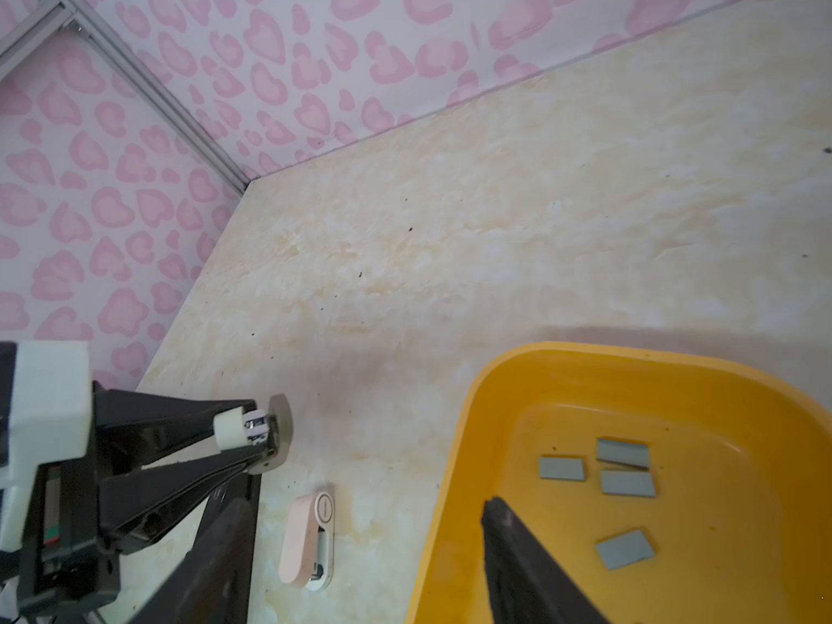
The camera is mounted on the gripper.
Which sideways direction, as seen in the image, moves the gripper toward the yellow tray near (761, 523)?
(A) right (B) left
Answer: (A)
which way to slide the small pink stapler so it lines up with the gripper, left or right in the photo?
(A) right (B) left
Answer: (A)
does moving the small pink stapler to the yellow tray near (761, 523) mean bringing it closer to the camera or farther from the camera?
(A) farther (B) closer
Answer: (B)
